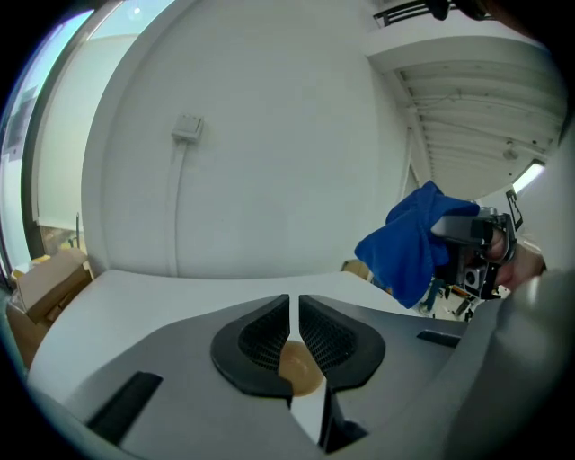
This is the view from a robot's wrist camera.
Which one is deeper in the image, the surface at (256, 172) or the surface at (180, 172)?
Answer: the surface at (256, 172)
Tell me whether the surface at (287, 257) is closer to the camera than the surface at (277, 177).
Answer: no
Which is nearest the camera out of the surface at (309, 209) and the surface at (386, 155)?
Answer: the surface at (309, 209)
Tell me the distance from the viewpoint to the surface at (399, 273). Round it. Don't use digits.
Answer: twelve centimetres
